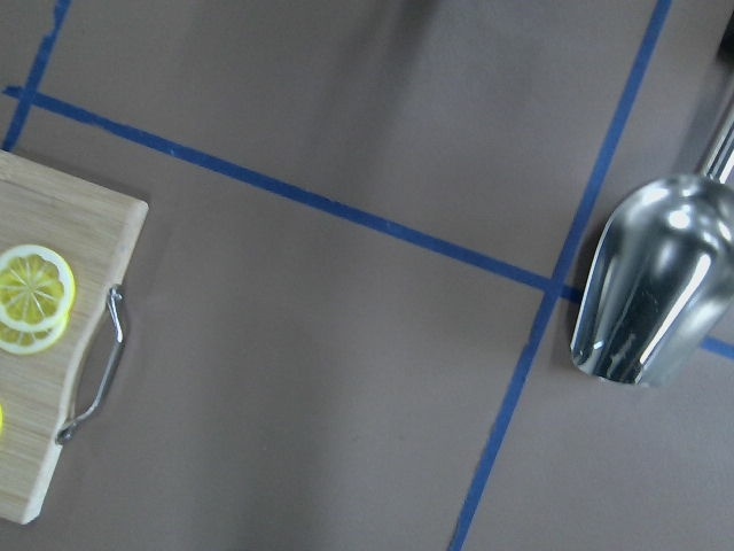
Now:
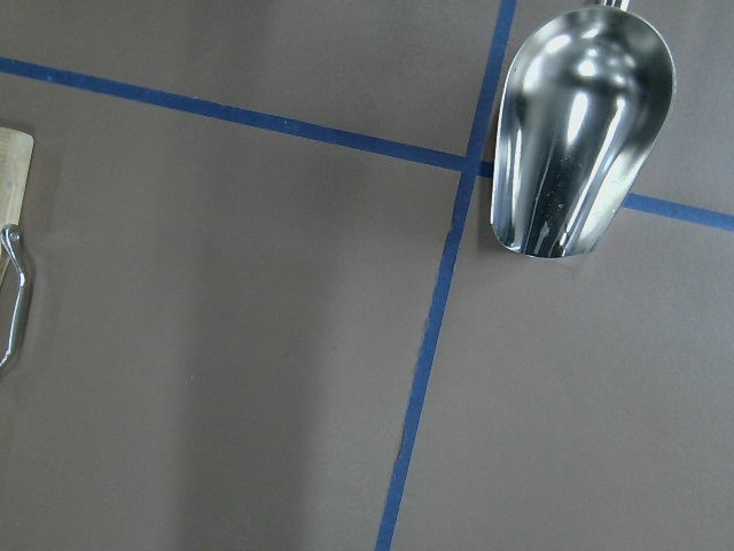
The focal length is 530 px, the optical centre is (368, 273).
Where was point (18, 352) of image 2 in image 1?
[102, 403]
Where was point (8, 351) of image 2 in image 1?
[96, 401]
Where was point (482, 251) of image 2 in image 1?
[554, 367]
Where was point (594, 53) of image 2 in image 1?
[688, 209]
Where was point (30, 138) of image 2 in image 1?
[146, 205]
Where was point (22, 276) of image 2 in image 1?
[120, 331]
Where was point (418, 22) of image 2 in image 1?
[522, 149]
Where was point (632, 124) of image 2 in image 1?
[715, 279]
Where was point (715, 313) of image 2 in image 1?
out of view
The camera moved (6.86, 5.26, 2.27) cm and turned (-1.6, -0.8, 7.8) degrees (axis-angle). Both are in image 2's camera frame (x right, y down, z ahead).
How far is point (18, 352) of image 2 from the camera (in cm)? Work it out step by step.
Same point in image 1: (102, 403)
Lens distortion: small
Without the rotation = (102, 403) rotated by (1.6, 0.8, -7.8) degrees = (132, 420)
Disparity in x = 132 − 18 = 114 px
Pixels from centre = 132 − 368 = -236 px
Depth = (focal length × move right − pixels from centre × move ahead) / disparity = (530 × 6.86 − (-236) × 2.27) / 114 = (3635.8 − (-535.72)) / 114 = 4171.52 / 114 = 36.6 cm
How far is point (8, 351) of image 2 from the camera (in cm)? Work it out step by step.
Same point in image 1: (96, 401)
Lens distortion: small
Without the rotation = (96, 401) rotated by (1.6, 0.8, -7.8) degrees = (126, 419)
Disparity in x = 126 − 8 = 118 px
Pixels from centre = 126 − 368 = -242 px
Depth = (focal length × move right − pixels from centre × move ahead) / disparity = (530 × 6.86 − (-242) × 2.27) / 118 = (3635.8 − (-549.34)) / 118 = 4185.14 / 118 = 35.5 cm
